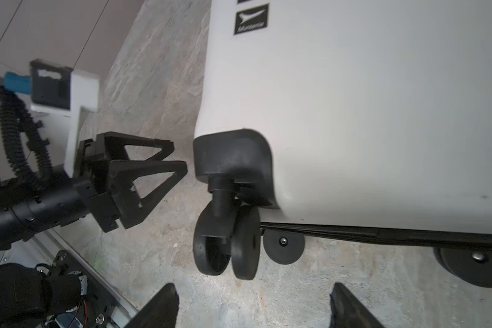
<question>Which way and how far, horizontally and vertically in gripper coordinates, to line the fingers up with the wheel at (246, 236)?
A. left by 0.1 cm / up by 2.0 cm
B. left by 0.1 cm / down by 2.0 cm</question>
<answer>B. left by 0.1 cm / down by 2.0 cm</answer>
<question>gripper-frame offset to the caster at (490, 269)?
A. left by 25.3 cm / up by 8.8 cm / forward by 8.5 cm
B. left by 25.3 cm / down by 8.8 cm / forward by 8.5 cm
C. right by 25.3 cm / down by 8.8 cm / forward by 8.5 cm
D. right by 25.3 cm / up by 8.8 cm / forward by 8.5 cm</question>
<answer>C. right by 25.3 cm / down by 8.8 cm / forward by 8.5 cm</answer>
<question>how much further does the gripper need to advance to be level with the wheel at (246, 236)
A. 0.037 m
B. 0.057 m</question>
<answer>B. 0.057 m</answer>
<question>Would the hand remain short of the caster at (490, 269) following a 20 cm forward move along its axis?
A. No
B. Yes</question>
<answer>A. No</answer>
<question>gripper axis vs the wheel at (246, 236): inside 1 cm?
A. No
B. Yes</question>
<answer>A. No</answer>
